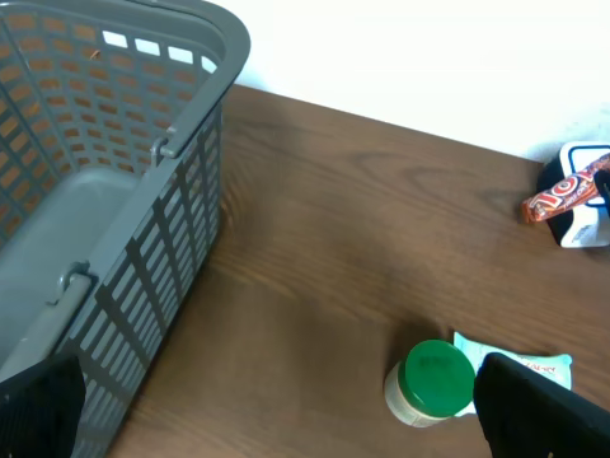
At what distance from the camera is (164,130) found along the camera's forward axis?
0.449m

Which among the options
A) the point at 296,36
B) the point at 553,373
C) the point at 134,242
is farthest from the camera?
the point at 296,36

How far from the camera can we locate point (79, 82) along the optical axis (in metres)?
0.426

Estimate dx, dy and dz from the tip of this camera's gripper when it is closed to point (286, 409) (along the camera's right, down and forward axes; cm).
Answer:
(-1.3, 15.7, 34.1)

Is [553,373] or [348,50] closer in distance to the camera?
[553,373]

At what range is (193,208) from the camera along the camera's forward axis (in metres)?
0.366

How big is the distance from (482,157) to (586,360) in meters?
0.316

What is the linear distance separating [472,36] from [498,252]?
0.285 meters

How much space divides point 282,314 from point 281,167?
0.762 ft

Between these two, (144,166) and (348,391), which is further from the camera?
(144,166)

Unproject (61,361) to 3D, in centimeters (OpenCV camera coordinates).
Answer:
(-5.4, 3.0, 8.8)

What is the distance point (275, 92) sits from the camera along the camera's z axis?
0.713 m

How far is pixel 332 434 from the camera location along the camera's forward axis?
427mm

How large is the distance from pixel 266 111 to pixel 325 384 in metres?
0.442

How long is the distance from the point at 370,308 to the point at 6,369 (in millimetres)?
399

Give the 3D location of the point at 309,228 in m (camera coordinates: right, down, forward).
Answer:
(0.005, -0.001, 0.563)

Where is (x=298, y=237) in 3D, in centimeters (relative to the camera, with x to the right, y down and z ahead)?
(-1.0, 1.1, 55.4)

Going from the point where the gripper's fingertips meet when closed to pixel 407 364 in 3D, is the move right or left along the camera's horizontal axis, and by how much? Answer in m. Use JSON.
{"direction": "right", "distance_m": 0.101}

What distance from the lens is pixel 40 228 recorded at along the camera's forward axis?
49.8 centimetres

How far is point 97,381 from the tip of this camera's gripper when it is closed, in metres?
0.255

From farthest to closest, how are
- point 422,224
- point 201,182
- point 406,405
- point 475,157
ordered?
1. point 475,157
2. point 422,224
3. point 406,405
4. point 201,182

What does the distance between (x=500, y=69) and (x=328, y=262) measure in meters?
0.348

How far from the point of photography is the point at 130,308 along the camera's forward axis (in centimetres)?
30.1

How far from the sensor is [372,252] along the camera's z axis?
1.808 ft

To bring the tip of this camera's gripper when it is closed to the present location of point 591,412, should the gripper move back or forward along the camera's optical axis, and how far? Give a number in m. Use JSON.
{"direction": "back", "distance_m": 0.026}

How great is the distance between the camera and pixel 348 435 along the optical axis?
42.8 centimetres

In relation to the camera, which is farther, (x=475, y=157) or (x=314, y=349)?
(x=475, y=157)
